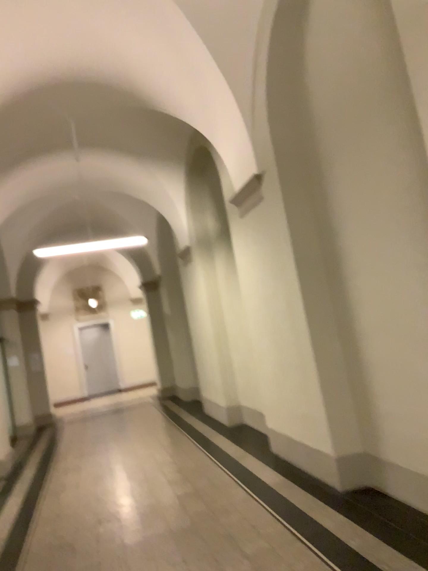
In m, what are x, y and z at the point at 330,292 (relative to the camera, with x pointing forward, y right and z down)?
(4.34, 1.06, 0.12)

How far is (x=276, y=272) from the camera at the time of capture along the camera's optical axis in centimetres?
498

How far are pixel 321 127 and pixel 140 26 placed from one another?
196 cm

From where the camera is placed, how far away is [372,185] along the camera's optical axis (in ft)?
11.7

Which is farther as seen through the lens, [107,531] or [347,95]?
[107,531]

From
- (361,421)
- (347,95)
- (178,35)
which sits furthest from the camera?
(178,35)

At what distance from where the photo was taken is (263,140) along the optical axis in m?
4.76

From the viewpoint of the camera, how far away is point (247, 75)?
4.59m

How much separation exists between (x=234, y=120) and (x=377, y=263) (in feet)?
7.34

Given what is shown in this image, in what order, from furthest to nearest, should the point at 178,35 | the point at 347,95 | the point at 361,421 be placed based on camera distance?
1. the point at 178,35
2. the point at 361,421
3. the point at 347,95

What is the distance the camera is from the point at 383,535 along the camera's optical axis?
335 cm

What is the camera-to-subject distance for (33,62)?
4.77m

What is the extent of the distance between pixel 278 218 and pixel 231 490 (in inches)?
109

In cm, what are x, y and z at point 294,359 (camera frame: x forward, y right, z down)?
(486, 83, 81)

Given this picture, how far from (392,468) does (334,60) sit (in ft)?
10.8

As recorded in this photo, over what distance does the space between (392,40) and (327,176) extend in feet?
4.11

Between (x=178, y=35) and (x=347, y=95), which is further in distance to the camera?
(x=178, y=35)

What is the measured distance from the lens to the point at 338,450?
4.17 meters

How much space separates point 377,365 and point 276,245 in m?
1.59

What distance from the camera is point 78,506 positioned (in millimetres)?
4953

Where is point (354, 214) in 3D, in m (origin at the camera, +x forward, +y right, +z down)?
(3.86, 1.14, -0.53)

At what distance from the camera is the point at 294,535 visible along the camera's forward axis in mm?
3572
